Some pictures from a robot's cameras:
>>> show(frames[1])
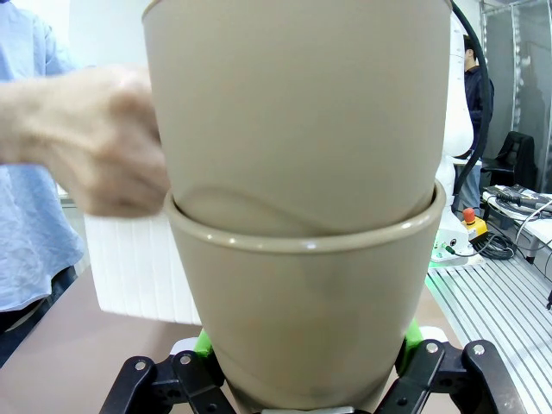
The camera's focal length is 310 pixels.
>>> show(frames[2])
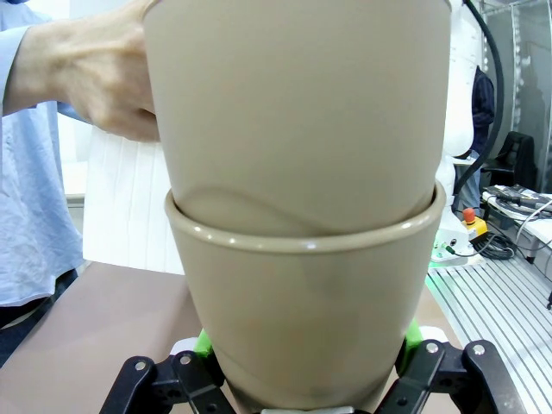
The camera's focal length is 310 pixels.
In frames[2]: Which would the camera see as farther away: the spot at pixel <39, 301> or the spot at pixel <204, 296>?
The spot at pixel <39, 301>.
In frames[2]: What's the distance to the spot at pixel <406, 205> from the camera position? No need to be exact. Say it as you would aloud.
Seven centimetres.
